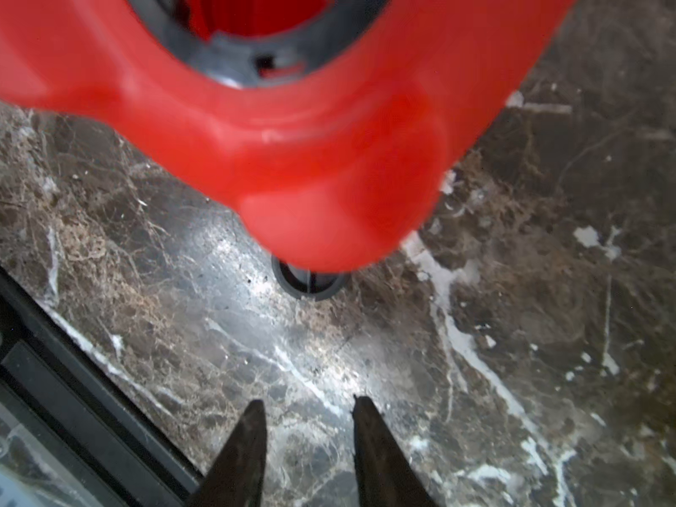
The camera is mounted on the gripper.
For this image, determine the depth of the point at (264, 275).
5.3 in
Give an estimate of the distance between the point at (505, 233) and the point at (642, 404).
3.9 in
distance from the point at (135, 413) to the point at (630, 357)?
9.7 in
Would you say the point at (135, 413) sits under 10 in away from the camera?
yes
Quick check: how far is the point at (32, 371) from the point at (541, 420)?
10.5 in
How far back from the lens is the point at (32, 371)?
5.6 in
